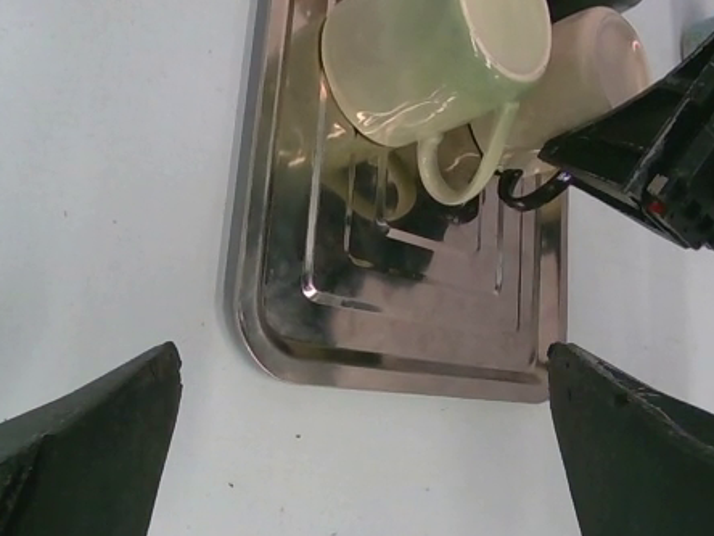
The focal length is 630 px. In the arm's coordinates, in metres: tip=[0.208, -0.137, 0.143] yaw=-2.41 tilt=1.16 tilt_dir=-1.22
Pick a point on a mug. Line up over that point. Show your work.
Mug: pixel (436, 45)
Where the gripper would land: (144, 366)
Gap right in the picture ≈ 0.099 m
Gap up in the picture ≈ 0.142 m
Picture right, in the arm's axes = (cos(yaw), sin(yaw)) = (cos(-2.41), sin(-2.41)) = (-0.744, -0.668)
Picture up, in the arm's axes = (-sin(yaw), cos(yaw)) = (0.668, -0.744)
Move = gap right × picture right + gap up × picture up = 0.099 × (-0.744, -0.668) + 0.142 × (0.668, -0.744) = (0.021, -0.172) m
Goal = tip + move = (0.208, -0.137) + (0.021, -0.172) = (0.229, -0.309) m
Length of the move = √(0.021² + (-0.172)²) = 0.173 m
Lined up to begin with (within 0.02 m)? 0.173 ≥ 0.02, so no
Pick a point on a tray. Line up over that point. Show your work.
Tray: pixel (439, 300)
Where the gripper would land: (144, 366)
Gap right in the picture ≈ 0.174 m
Gap up in the picture ≈ 0.039 m
Picture right, in the arm's axes = (cos(yaw), sin(yaw)) = (cos(-2.41), sin(-2.41)) = (-0.744, -0.668)
Picture up, in the arm's axes = (-sin(yaw), cos(yaw)) = (0.668, -0.744)
Move = gap right × picture right + gap up × picture up = 0.174 × (-0.744, -0.668) + 0.039 × (0.668, -0.744) = (-0.103, -0.145) m
Goal = tip + move = (0.208, -0.137) + (-0.103, -0.145) = (0.105, -0.282) m
Length of the move = √((-0.103)² + (-0.145)²) = 0.178 m
Lined up to begin with (within 0.02 m)? 0.178 ≥ 0.02, so no
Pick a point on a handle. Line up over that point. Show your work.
Handle: pixel (433, 179)
Where the gripper would land: (144, 366)
Gap right in the picture ≈ 0.154 m
Gap up in the picture ≈ 0.105 m
Picture right, in the arm's axes = (cos(yaw), sin(yaw)) = (cos(-2.41), sin(-2.41)) = (-0.744, -0.668)
Picture up, in the arm's axes = (-sin(yaw), cos(yaw)) = (0.668, -0.744)
Move = gap right × picture right + gap up × picture up = 0.154 × (-0.744, -0.668) + 0.105 × (0.668, -0.744) = (-0.044, -0.181) m
Goal = tip + move = (0.208, -0.137) + (-0.044, -0.181) = (0.164, -0.318) m
Length of the move = √((-0.044)² + (-0.181)²) = 0.186 m
Lined up to begin with (within 0.02 m)? 0.186 ≥ 0.02, so no
